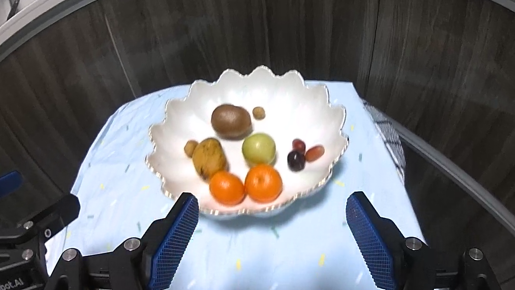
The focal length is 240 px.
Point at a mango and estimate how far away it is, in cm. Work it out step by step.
Location: (209, 156)
Opposite edges: (195, 166), (222, 149)
Size in the image = sqrt((222 - 195)^2 + (166 - 149)^2) = 32 px
True size ≈ 4.5 cm
Depth = focal length * true size / size in the image = 240 * 4.5 / 32 = 33.8 cm
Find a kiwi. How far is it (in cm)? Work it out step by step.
Location: (230, 121)
Opposite edges: (211, 122), (251, 122)
Size in the image = 251 - 211 = 40 px
True size ≈ 6.3 cm
Depth = focal length * true size / size in the image = 240 * 6.3 / 40 = 37.8 cm
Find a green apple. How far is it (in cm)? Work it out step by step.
Location: (258, 148)
Opposite edges: (242, 151), (276, 148)
Size in the image = sqrt((276 - 242)^2 + (151 - 148)^2) = 34 px
True size ≈ 4.6 cm
Depth = focal length * true size / size in the image = 240 * 4.6 / 34 = 32.5 cm
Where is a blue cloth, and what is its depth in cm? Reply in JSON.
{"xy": [268, 270], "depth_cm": 23.7}
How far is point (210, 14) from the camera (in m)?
0.576
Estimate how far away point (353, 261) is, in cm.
23.2
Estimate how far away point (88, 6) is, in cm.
36.9
